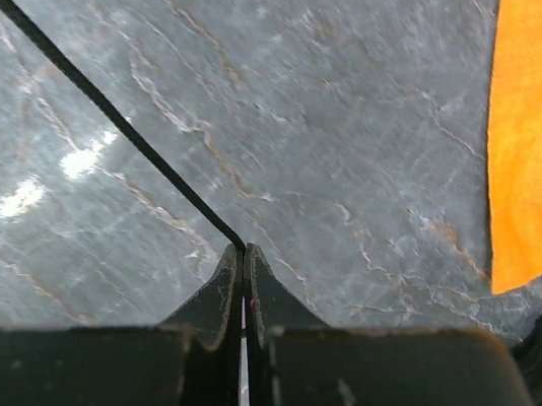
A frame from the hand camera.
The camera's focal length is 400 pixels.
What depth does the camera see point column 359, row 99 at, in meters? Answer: 0.187 m
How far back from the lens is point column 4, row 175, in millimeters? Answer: 162 mm
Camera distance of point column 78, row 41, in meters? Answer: 0.150 m
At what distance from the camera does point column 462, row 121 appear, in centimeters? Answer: 20.3 cm
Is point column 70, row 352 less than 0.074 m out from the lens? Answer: yes
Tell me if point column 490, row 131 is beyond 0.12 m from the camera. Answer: yes
